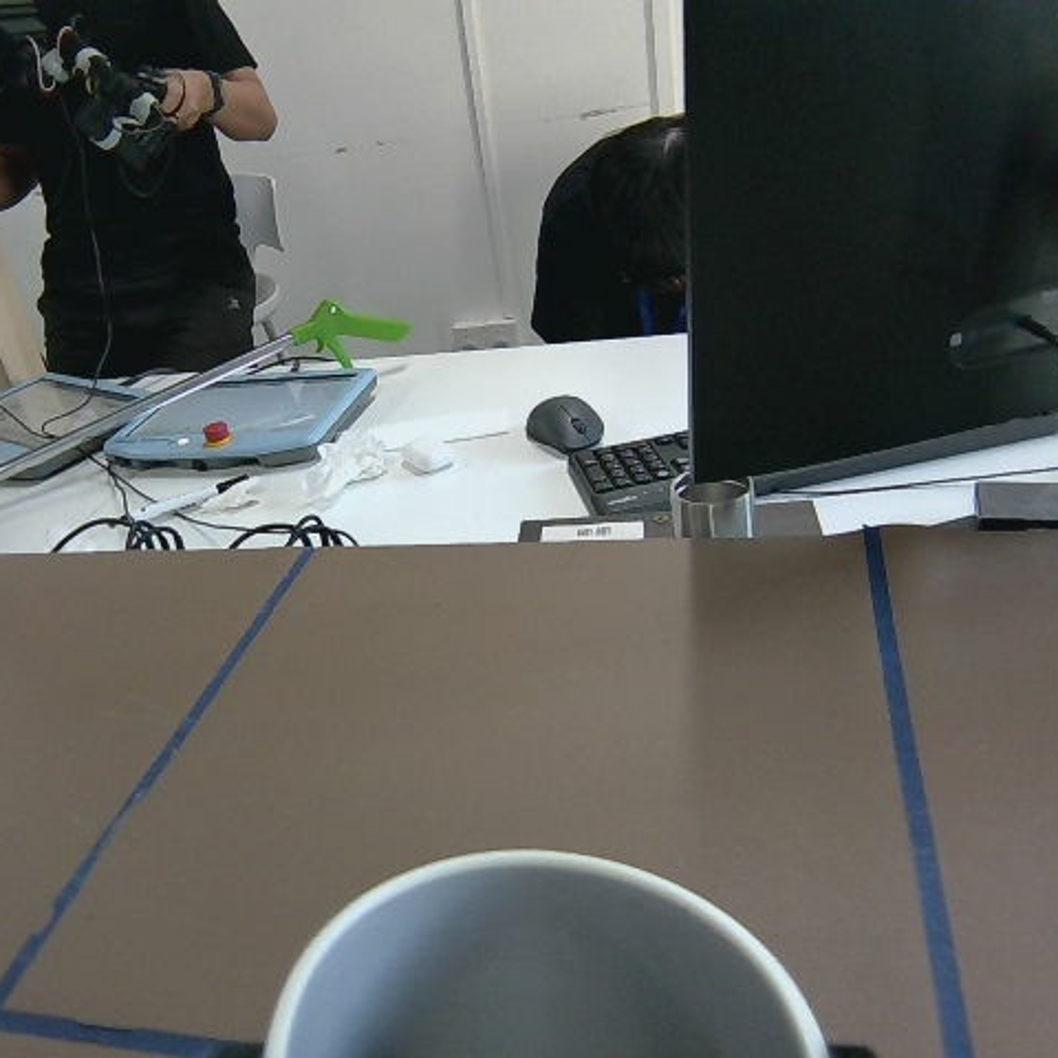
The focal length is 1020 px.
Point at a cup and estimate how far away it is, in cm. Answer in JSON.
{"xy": [525, 953], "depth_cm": 16.8}
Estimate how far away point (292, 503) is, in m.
1.09
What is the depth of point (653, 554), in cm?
69.2
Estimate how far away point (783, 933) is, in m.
0.42
